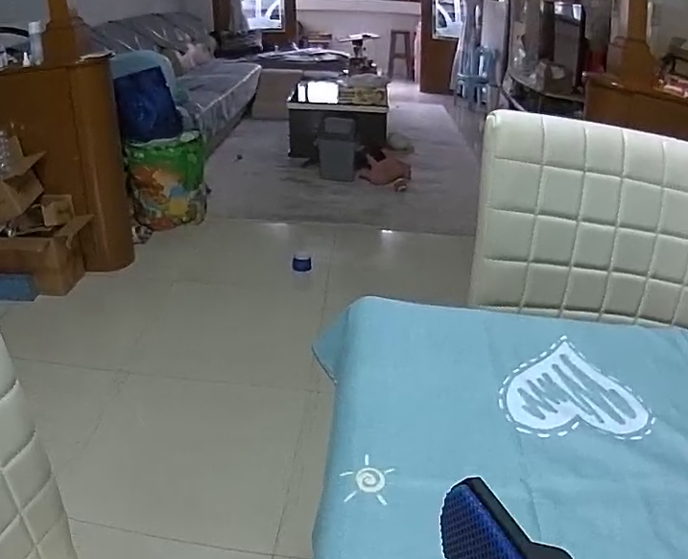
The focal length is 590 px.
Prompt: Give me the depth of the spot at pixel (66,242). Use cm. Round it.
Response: 206

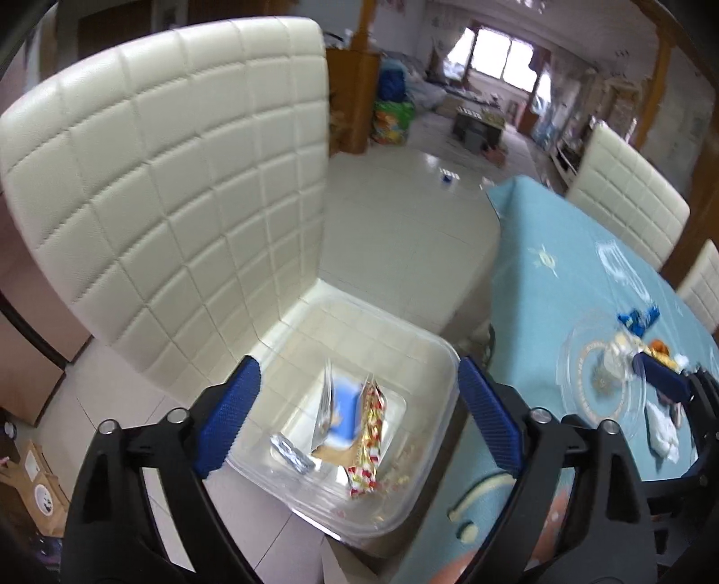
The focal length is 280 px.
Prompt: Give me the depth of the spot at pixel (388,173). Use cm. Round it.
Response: 193

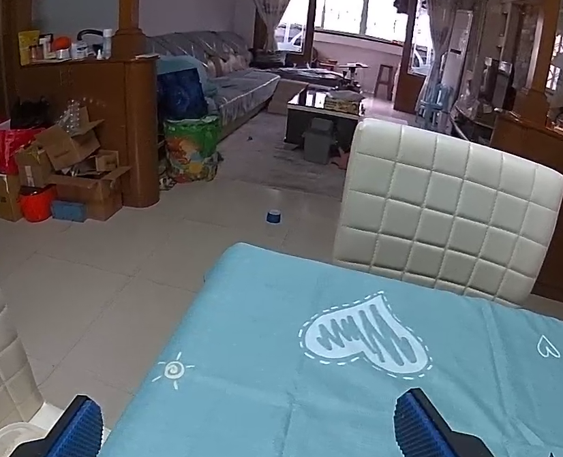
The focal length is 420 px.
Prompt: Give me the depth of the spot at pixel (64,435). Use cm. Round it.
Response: 8

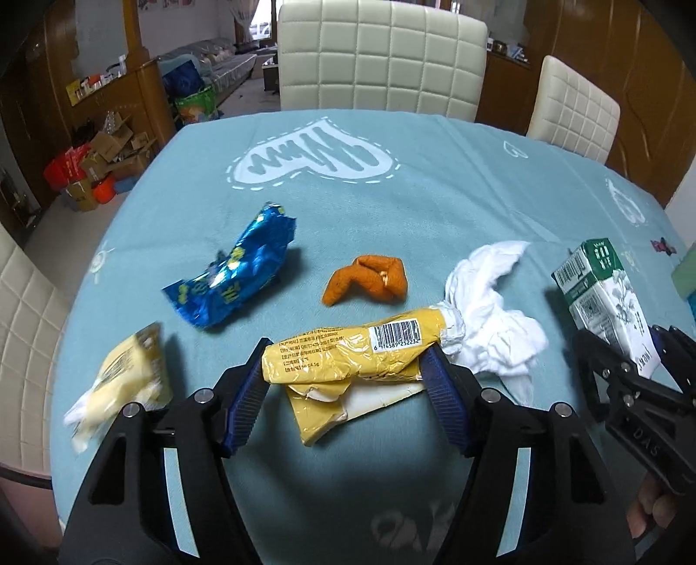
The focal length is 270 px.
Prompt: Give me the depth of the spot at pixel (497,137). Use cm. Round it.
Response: 32

